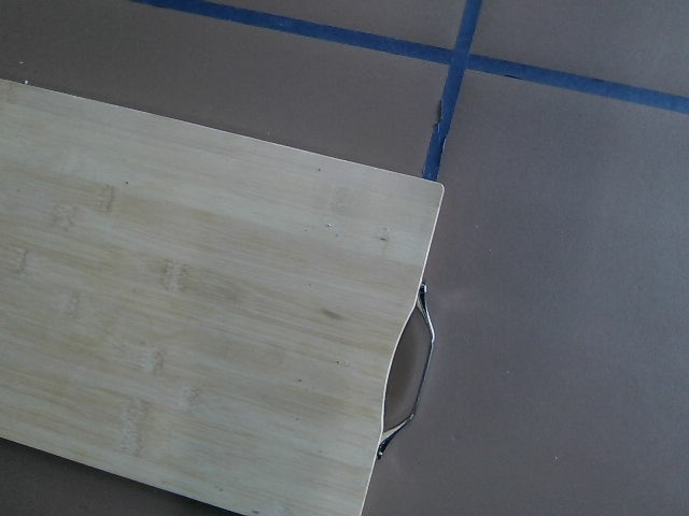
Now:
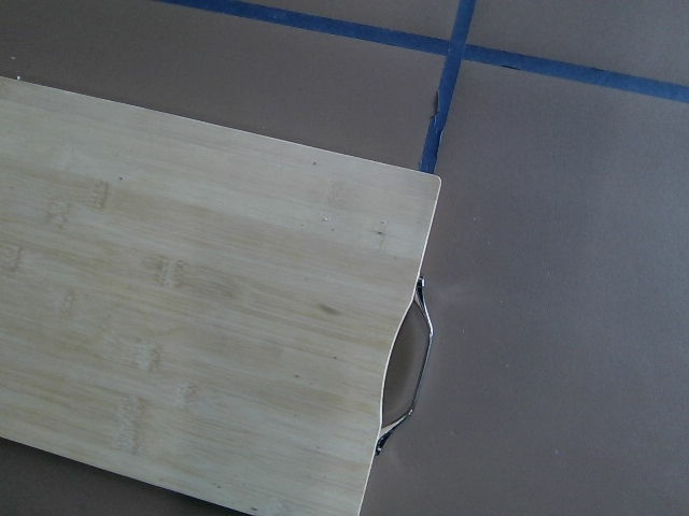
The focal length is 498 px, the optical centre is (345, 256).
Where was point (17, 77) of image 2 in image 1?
[25, 82]
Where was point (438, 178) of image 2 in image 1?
[441, 186]
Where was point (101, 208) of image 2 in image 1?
[107, 211]
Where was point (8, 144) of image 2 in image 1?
[15, 147]
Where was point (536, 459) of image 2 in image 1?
[536, 465]
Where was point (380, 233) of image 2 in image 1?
[383, 240]
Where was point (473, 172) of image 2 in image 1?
[475, 180]
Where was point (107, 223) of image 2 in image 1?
[112, 226]
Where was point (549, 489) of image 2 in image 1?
[549, 495]
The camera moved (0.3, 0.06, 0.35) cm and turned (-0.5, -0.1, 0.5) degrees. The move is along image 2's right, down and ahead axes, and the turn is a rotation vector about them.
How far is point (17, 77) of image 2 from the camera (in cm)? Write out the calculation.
Same point in image 1: (25, 82)
Lens distortion: small
Corrected for the turn = (25, 82) rotated by (0.5, 0.1, -0.5) degrees = (24, 80)
Parallax in x = 24 - 17 = 7 px, too small to triangulate
Depth ≈ 35.9 cm
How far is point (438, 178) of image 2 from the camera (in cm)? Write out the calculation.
Same point in image 1: (441, 186)
Lens distortion: small
Corrected for the turn = (441, 186) rotated by (0.5, 0.1, -0.5) degrees = (441, 181)
Parallax in x = 441 - 438 = 3 px, too small to triangulate
Depth ≈ 32.3 cm
